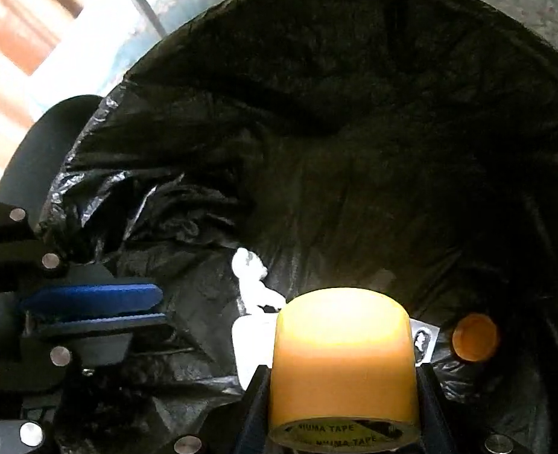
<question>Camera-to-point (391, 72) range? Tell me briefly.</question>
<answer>The distance from the camera to point (391, 72) is 13.2 cm.</answer>
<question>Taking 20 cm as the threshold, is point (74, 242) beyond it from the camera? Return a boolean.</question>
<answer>False</answer>
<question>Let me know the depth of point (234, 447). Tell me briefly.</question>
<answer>Point (234, 447) has a depth from the camera of 7.3 cm.</answer>
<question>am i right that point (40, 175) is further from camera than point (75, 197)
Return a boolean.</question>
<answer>True</answer>
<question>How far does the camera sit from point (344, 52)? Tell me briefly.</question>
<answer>Point (344, 52) is at a depth of 13.5 cm.</answer>
